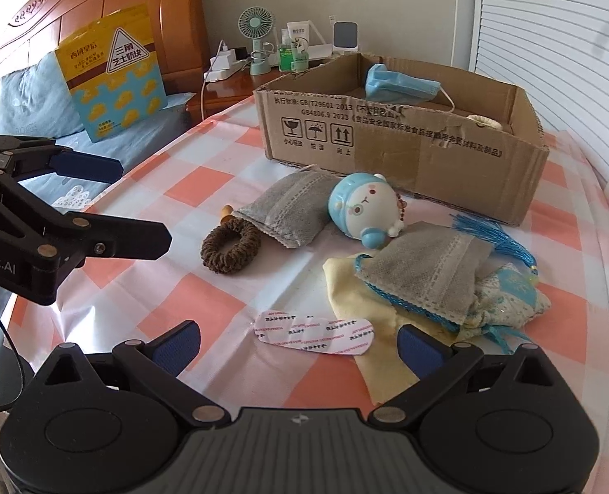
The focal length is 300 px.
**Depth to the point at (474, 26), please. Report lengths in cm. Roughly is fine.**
68 cm

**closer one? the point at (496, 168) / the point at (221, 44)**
The point at (496, 168)

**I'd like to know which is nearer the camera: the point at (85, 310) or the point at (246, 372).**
The point at (246, 372)

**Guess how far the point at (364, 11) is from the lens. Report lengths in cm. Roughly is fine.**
76 cm

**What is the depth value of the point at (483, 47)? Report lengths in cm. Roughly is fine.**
67 cm

